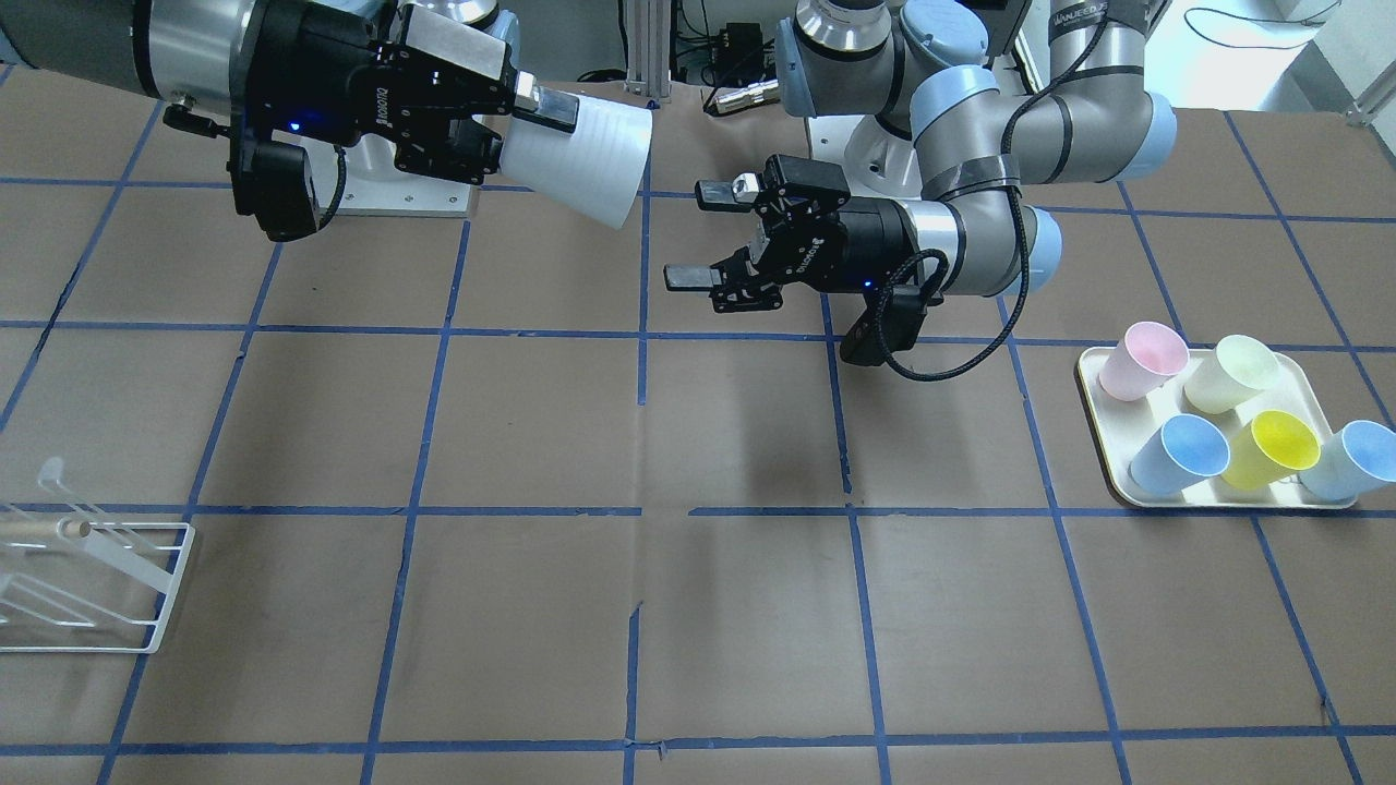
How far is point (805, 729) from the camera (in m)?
0.747
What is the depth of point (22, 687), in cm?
72.8
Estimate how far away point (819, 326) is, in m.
0.989
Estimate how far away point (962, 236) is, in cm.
59.1
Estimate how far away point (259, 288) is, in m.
0.983
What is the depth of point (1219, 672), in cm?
79.3
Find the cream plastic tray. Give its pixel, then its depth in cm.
(1163, 448), 84.7 cm
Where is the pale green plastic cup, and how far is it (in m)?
(1239, 367), 0.924 m
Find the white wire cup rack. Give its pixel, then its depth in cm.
(156, 553), 79.7 cm
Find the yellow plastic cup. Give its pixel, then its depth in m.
(1273, 446), 0.882 m
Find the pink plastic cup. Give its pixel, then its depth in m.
(1148, 354), 0.938 m
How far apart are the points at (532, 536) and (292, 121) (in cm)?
50.4
